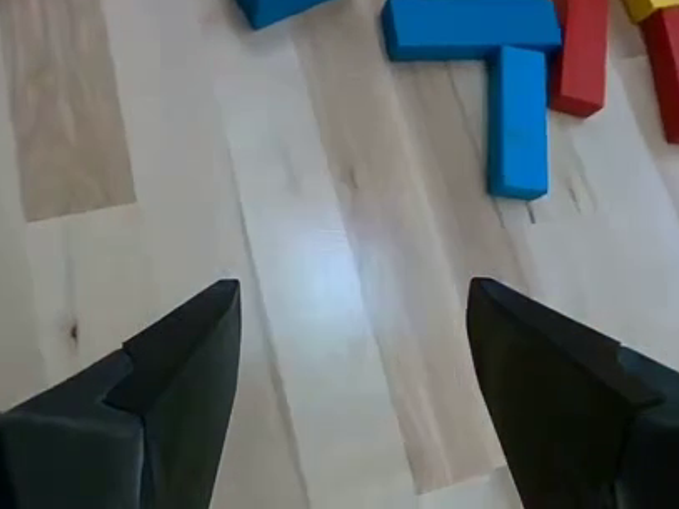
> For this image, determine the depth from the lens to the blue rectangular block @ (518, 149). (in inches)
10.1
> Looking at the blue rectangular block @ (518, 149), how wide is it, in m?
0.027
